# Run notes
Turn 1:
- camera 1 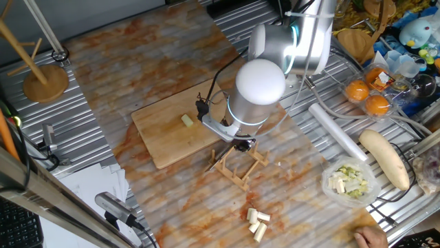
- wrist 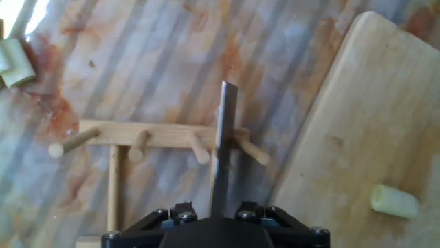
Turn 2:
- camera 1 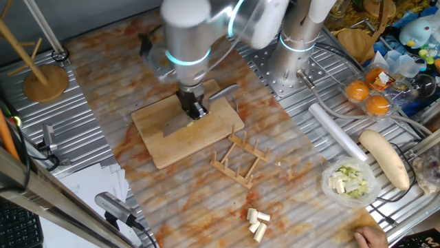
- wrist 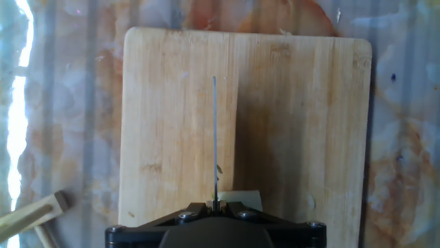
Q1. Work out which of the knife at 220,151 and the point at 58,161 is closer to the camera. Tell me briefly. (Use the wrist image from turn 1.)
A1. That's the knife at 220,151.

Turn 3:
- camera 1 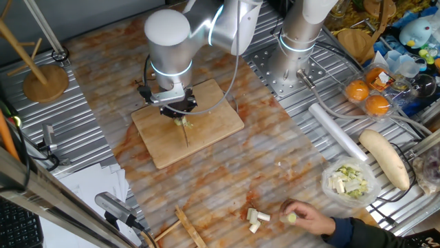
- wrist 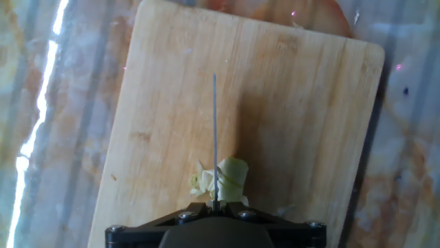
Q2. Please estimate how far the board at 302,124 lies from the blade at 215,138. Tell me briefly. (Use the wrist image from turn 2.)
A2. My estimate is 3.4 in.

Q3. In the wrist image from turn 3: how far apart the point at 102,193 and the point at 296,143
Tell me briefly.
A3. I'd say 7.7 in.

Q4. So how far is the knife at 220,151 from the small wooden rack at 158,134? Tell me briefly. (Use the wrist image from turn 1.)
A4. Around 3.5 in, point to point.

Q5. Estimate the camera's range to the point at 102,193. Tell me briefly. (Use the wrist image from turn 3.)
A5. It's roughly 12.0 in from the lens.

